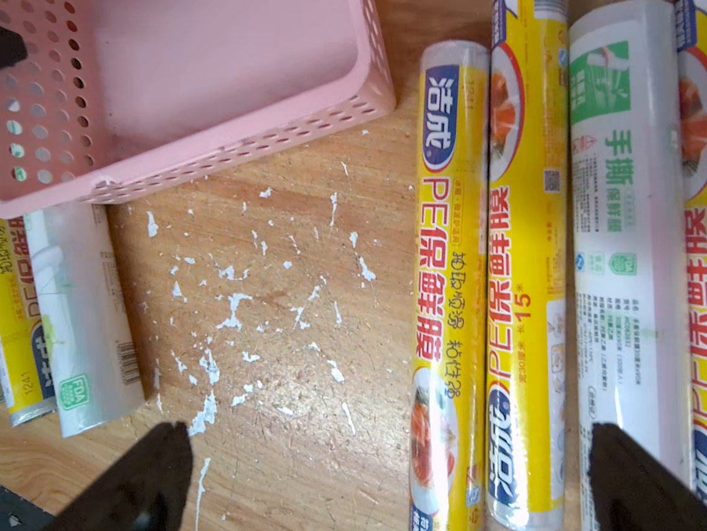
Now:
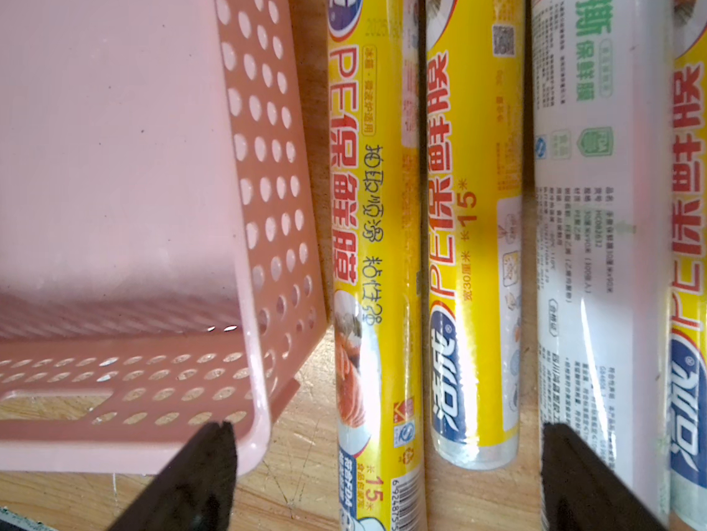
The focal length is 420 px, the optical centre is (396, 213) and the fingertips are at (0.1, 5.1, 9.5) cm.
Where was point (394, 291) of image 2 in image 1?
[467, 371]
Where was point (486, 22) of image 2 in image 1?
[539, 167]
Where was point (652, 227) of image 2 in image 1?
[672, 333]
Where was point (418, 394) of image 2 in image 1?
[480, 462]
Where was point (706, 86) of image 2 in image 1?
out of view
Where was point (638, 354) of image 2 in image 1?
[664, 440]
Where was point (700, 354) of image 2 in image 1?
out of view
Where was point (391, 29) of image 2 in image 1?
[472, 167]
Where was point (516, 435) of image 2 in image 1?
[562, 507]
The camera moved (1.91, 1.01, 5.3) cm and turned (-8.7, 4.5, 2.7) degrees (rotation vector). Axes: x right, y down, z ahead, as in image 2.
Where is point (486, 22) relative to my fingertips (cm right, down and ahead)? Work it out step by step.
In image 1: (539, 167)
Lens distortion: small, but non-square pixels can throw off triangulation
Depth by eye ≈ 15.8 cm
Right of the camera ≈ 3.4 cm
Down from the camera ≈ -6.7 cm
Offset = (right, down, depth) − fingertips = (3.4, -6.7, 15.8) − (0.1, 5.1, 9.5) = (3.3, -11.8, 6.3) cm
Is that point where the fingertips would close? no
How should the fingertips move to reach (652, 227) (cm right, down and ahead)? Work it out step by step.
In image 1: (672, 333)
Lens distortion: small
With the camera's turn undone = (672, 333) rotated by (8.7, -4.5, -2.7) degrees = (624, 251)
Disparity in x = 624 − 652 = -28 px
Pixels from centre = 624 − 396 = 228 px
Depth = (focal length × move right − pixels from centre × move ahead) / disparity = (420 × 1.91 − 228 × 5.3) / (-28) = (802.2 − 1208.4) / (-28) = -406.2 / (-28) = 14.5 cm
Right of the camera = (x − centre x) × depth / focal length = (652 − 396) × 14.5 / 420 = 8.8 cm
Down from the camera = (y − centre y) × depth / focal length = (227 − 213) × 14.5 / 420 = 0.5 cm
Offset = (right, down, depth) − fingertips = (8.8, 0.5, 14.5) − (0.1, 5.1, 9.5) = (8.7, -4.6, 5.0) cm
Is that point where the fingertips would close? no
